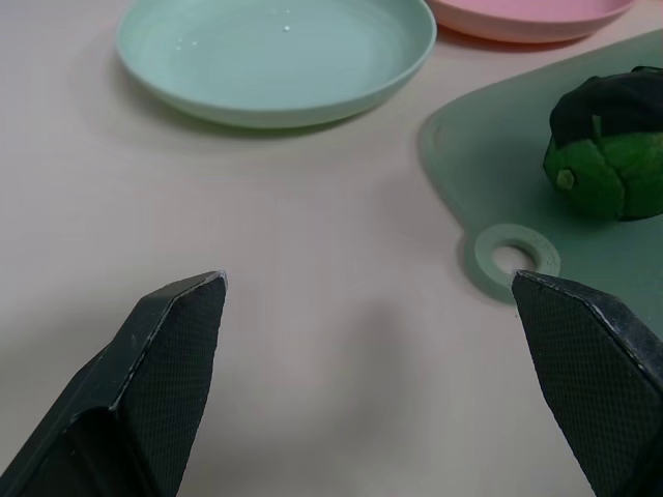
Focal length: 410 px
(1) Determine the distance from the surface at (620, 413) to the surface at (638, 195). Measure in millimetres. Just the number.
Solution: 123
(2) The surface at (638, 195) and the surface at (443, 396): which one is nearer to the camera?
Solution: surface at (443, 396)
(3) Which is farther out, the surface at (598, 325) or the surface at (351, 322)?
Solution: surface at (351, 322)
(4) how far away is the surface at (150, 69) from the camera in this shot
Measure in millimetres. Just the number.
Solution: 230
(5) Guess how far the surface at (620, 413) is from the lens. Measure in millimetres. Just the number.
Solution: 64
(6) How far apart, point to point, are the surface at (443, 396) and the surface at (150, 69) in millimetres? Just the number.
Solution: 228
